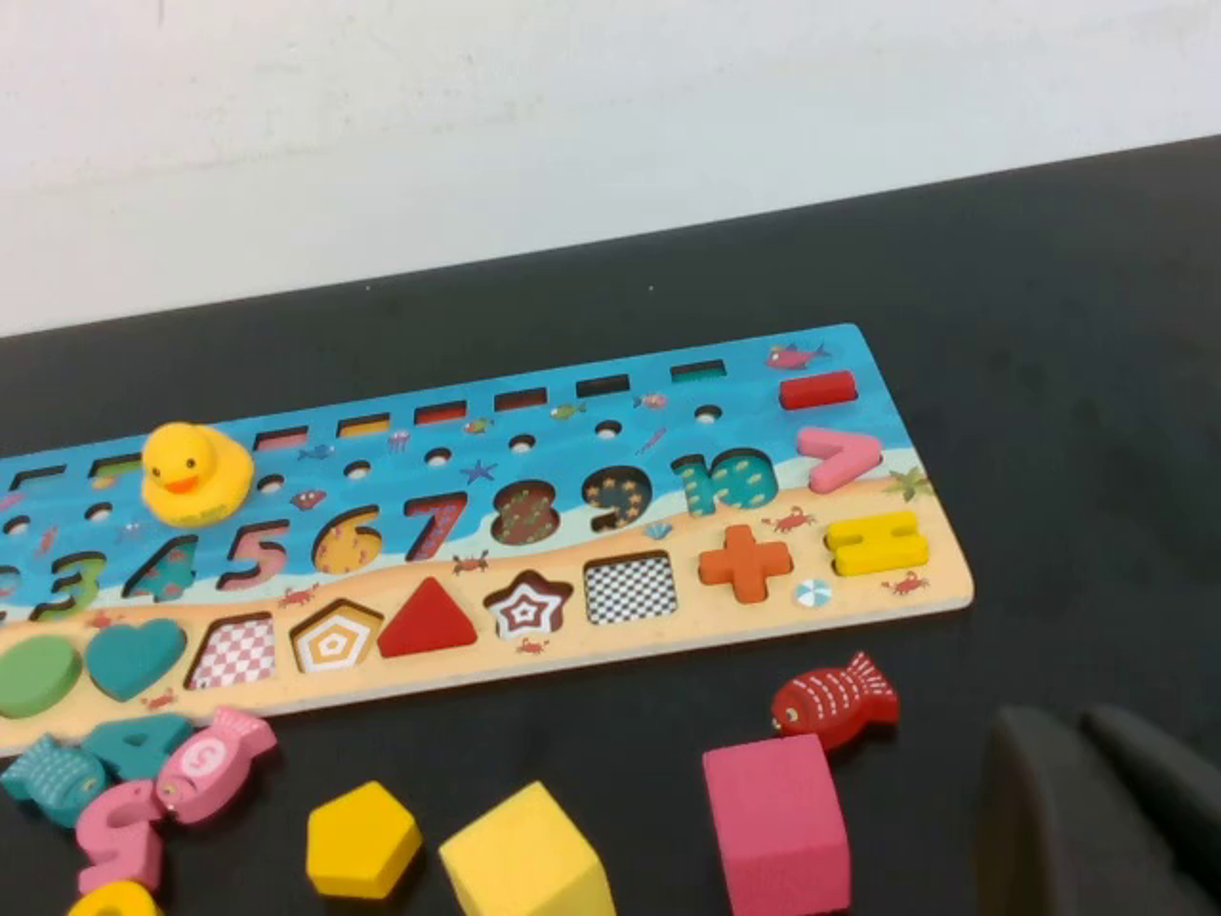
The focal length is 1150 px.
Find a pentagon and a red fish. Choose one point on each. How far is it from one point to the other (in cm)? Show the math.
Pentagon: at (363, 838), depth ≈ 35.3 cm
Red fish: at (834, 699), depth ≈ 36.9 cm
Difference in the image plane ≈ 15.2 cm
Depth difference = 36.9 - 35.3 = 1.6 cm
Distance = sqrt(difference in the image plane^2 + depth difference^2) = sqrt(15.2^2 + 1.6^2) = 15.3 cm
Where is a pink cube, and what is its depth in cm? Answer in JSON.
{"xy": [775, 827], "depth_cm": 30.0}
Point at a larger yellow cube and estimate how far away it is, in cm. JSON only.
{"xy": [525, 861], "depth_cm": 31.3}
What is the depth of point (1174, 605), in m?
0.398
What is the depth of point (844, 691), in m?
0.371
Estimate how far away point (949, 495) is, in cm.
45.3
